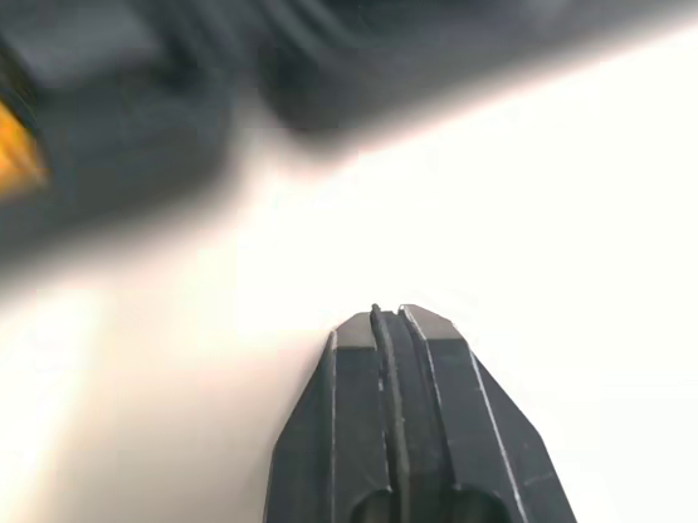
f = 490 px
Which is the more distant of pixel (337, 180) and pixel (381, 440)?
=> pixel (337, 180)
Quick check: how far is pixel (381, 440) from pixel (472, 498) in centimeters? Number only.
=> 1.2
Estimate how far from the lens pixel (393, 286) is. Use centimeters. Number only.
=> 11.1
In this picture, how far from the camera is pixel (361, 396) in centimeters? Number only.
=> 6.6
